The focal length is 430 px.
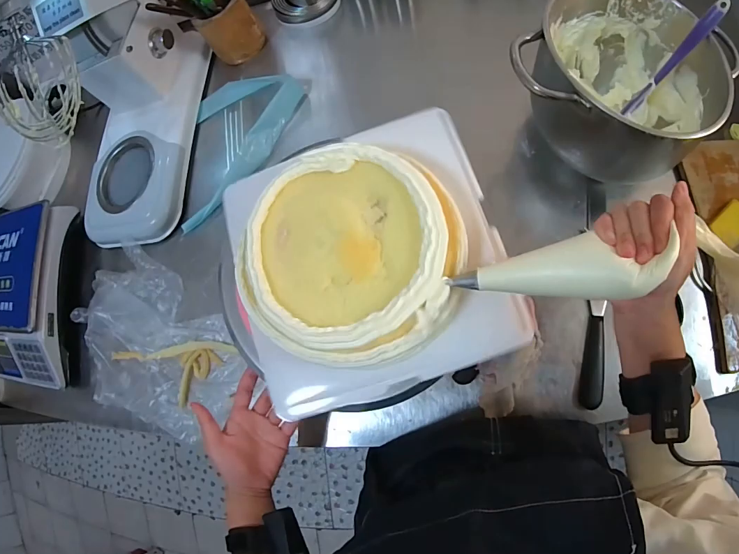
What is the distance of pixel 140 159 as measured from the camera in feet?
2.073

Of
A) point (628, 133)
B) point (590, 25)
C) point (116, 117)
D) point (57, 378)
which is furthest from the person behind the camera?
point (116, 117)

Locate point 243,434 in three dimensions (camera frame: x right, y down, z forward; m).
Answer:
(-0.140, 0.172, 0.433)

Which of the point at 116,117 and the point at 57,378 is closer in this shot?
the point at 57,378

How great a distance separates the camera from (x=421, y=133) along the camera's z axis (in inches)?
17.23

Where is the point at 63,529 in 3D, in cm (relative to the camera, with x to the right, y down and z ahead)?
(-149.8, 120.8, 138.6)

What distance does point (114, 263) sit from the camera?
759mm

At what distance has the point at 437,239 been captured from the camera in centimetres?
34.2

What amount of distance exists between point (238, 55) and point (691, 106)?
2.326ft

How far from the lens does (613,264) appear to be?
0.277 meters

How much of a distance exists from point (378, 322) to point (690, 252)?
256 millimetres

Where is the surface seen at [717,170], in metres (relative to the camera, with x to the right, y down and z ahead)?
(0.526, -0.159, 0.479)

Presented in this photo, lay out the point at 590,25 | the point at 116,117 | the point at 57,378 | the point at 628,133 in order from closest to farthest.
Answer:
1. the point at 628,133
2. the point at 590,25
3. the point at 57,378
4. the point at 116,117

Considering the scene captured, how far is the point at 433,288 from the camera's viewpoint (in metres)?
0.338

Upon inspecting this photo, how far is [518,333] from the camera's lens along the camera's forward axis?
1.286 feet

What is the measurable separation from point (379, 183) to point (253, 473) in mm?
328

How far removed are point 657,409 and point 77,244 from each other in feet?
2.890

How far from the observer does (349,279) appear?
1.172 feet

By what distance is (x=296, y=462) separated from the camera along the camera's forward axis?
1288 millimetres

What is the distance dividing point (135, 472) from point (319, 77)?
1.535 metres

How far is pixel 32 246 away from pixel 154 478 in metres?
1.168

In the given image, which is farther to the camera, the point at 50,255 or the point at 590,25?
the point at 50,255

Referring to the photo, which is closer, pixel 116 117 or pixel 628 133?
pixel 628 133
